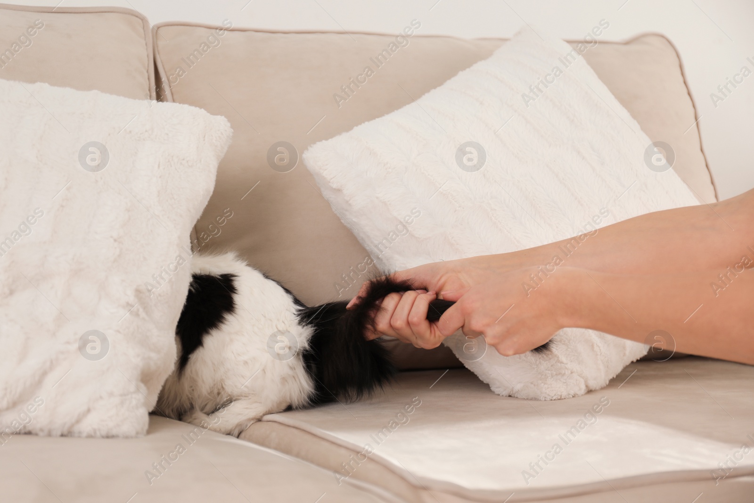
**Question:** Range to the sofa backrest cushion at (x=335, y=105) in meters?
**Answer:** Approximately 1.00 metres.

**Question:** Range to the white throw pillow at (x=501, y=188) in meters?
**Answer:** Approximately 0.86 metres.

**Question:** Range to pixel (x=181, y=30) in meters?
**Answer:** Approximately 1.04 metres.

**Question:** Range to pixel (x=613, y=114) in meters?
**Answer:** Approximately 0.98 metres.

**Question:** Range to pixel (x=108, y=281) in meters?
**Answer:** Approximately 0.68 metres.

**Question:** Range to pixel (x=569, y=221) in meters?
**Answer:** Approximately 0.87 metres.

